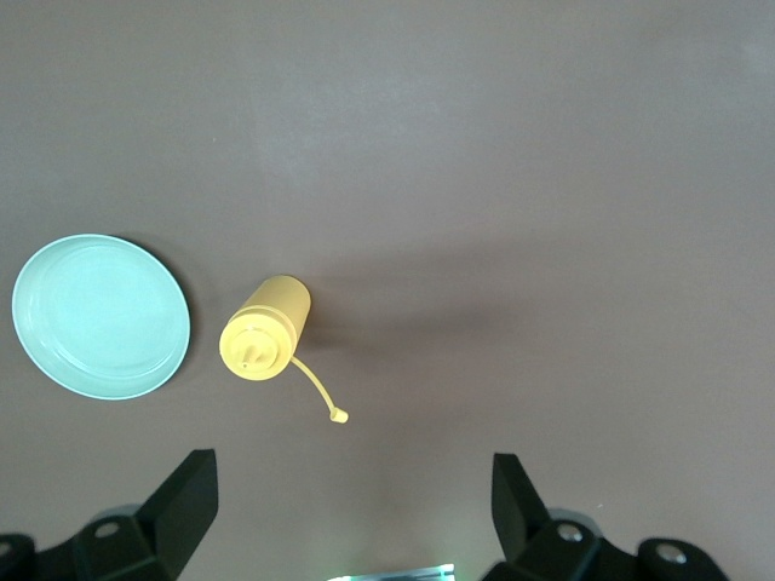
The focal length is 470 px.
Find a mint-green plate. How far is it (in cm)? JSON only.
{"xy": [101, 311], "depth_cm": 55.1}
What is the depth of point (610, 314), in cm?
58.1
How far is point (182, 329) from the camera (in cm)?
54.9
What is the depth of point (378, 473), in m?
0.626
